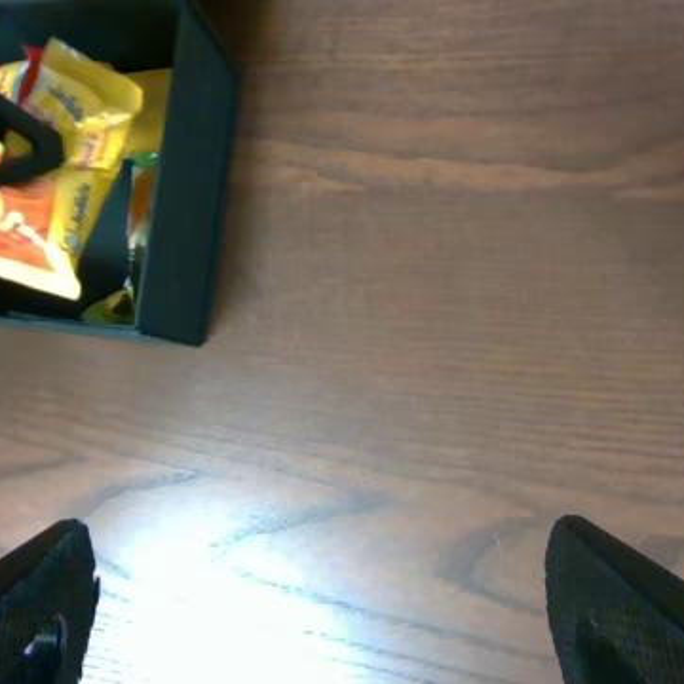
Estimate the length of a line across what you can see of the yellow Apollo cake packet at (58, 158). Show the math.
True size ≈ 11.1 cm
Endpoints: (18, 282), (91, 62)
Size in pixels = √((91 - 18)² + (282 - 62)²) = 232 px
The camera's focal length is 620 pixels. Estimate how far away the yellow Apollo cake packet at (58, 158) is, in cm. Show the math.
Distance from the camera = focal length × true size / size in pixels = 620 × 11.1 / 232 = 29.7 cm
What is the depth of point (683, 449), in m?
0.32
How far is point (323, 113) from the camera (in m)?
0.38
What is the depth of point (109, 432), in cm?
39.0
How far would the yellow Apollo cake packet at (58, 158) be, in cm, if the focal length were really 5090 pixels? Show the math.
Distance from the camera = focal length × true size / size in pixels = 5090 × 11.1 / 232 = 243.5 cm
